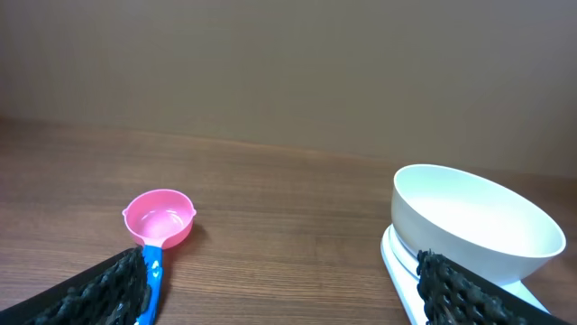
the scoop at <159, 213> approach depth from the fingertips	0.227 metres
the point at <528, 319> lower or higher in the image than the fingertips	lower
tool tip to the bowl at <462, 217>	0.375 metres
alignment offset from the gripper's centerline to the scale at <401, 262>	right: 0.128 metres, down: 0.175 metres
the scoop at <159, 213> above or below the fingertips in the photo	above
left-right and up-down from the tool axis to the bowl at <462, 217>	right: 0.230 metres, down: 0.162 metres
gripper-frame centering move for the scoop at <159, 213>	left: 0.162 metres, down: 0.143 metres
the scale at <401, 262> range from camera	0.332 metres
